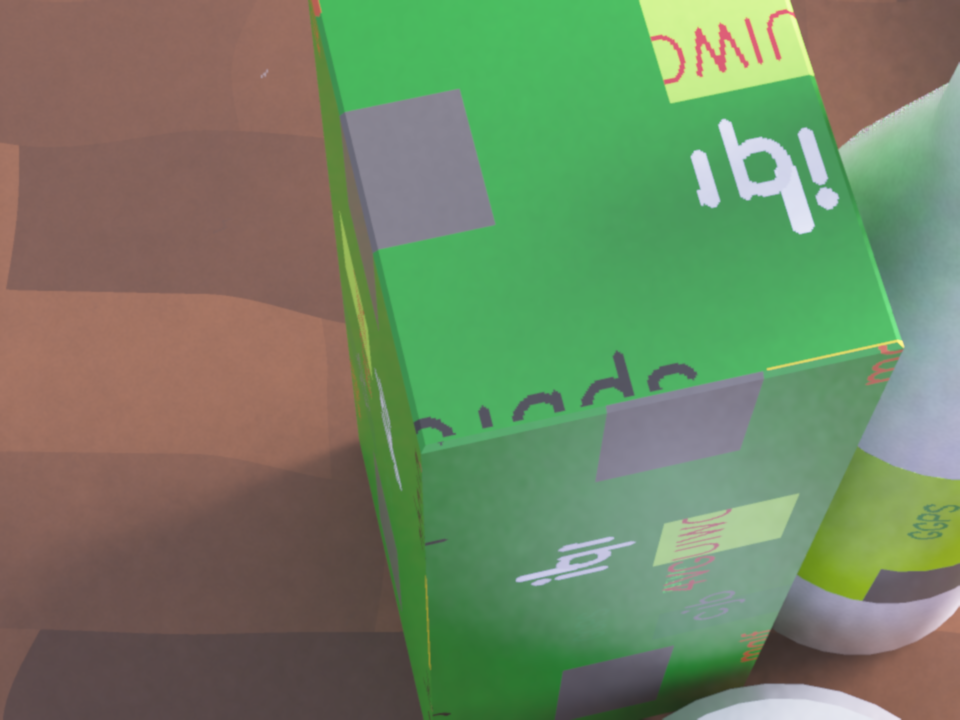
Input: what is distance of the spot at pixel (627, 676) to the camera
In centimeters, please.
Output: 45 cm or so.
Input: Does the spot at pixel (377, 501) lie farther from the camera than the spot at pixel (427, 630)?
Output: yes
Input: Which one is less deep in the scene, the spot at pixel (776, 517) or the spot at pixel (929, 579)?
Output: the spot at pixel (776, 517)
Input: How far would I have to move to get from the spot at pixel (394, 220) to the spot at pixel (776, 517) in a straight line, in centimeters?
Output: It's about 9 cm.
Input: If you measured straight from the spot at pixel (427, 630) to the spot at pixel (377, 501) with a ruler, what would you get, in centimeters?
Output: It comes to 10 cm.
